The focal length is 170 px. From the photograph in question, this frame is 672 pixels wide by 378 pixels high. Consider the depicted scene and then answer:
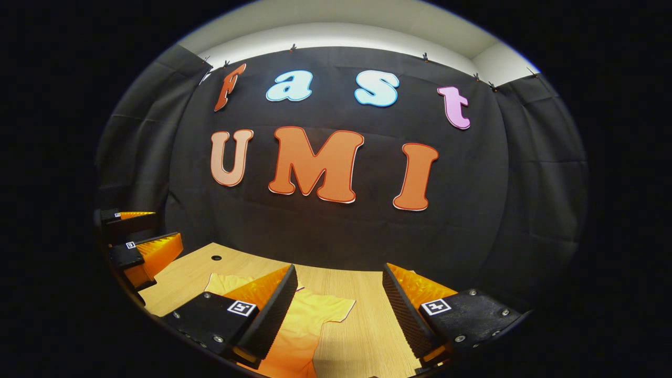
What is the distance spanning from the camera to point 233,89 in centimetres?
57.6

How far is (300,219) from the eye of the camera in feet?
2.170

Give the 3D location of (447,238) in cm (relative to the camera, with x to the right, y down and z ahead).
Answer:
(50.9, 23.8, 63.9)

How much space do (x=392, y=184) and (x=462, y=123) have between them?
1.659ft

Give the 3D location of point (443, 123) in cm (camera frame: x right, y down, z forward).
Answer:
(46.3, -34.7, 57.0)

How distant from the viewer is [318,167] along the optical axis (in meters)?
0.618

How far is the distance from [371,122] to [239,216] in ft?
2.390

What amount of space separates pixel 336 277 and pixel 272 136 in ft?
2.362

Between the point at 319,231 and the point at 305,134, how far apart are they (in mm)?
439

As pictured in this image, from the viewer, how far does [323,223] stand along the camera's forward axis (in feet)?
2.164

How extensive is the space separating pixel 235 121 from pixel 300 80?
36.2cm

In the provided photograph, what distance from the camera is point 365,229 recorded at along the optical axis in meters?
0.655

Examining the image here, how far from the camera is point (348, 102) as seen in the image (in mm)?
582

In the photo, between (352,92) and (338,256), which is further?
(338,256)

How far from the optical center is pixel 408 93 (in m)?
0.562

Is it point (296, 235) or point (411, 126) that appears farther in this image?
point (296, 235)

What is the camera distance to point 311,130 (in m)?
0.604

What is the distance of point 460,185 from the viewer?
1.961 ft

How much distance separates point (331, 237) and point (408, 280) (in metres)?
0.593

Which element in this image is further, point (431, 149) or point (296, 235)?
point (296, 235)

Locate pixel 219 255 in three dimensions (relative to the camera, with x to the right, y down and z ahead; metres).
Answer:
(-0.567, 0.336, 0.605)
